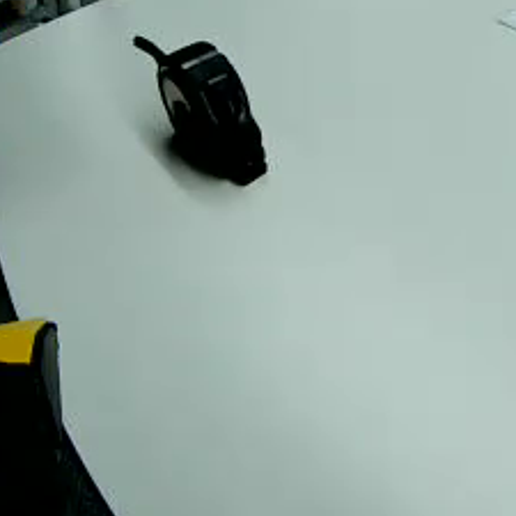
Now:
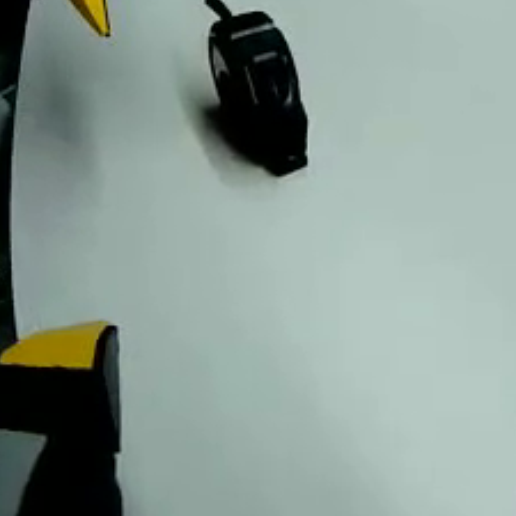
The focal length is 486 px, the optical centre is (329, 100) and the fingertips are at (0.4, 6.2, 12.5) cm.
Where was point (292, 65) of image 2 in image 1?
[240, 84]
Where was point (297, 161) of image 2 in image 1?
[257, 168]
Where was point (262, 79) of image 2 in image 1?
[218, 100]
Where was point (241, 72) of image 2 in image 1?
[198, 97]
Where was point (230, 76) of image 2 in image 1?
[186, 103]
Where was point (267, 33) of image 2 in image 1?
[213, 59]
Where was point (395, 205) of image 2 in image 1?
[353, 193]
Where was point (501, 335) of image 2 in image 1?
[481, 313]
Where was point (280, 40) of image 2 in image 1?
[226, 63]
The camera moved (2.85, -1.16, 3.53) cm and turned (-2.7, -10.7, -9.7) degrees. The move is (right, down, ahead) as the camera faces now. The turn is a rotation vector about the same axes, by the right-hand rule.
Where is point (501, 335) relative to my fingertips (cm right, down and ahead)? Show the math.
Same point in image 1: (481, 313)
Lens distortion: too large to triangulate
Estimated depth ≈ 23.1 cm
Right of the camera ≈ 9.4 cm
Down from the camera ≈ 12.9 cm
From the fingertips = (right, down, depth) - fingertips = (9.4, 12.9, 23.1) - (0.4, 6.2, 12.5) = (9.0, 6.7, 10.6) cm
Between the fingers? no
